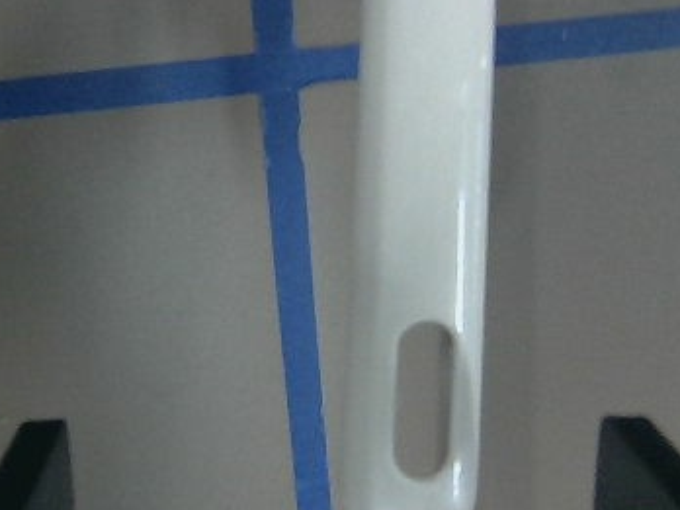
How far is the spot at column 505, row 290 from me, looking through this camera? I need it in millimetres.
About 255 millimetres.
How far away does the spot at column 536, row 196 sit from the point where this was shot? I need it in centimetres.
About 24.6 centimetres.
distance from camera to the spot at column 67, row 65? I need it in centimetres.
About 21.7 centimetres.
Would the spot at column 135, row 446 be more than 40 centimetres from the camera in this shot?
No.
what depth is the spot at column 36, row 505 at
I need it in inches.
About 4.6 inches.
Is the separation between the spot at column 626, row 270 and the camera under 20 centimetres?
No.
